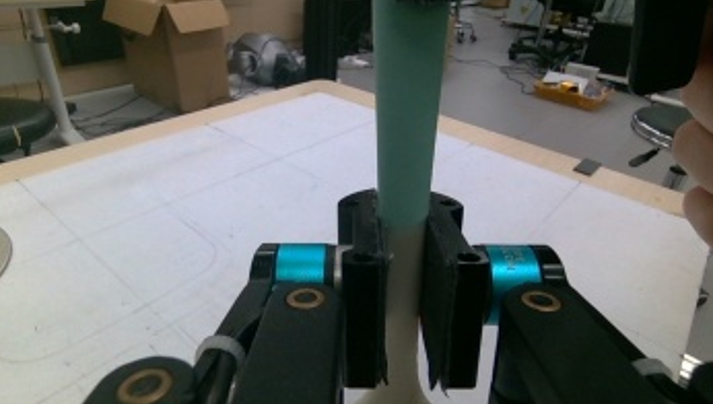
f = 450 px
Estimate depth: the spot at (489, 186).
0.449 m
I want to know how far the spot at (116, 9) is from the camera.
2.146 m
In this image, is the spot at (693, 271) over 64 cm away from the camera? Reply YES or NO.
NO
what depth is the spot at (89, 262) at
0.316 m
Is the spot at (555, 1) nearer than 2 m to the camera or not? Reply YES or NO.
NO
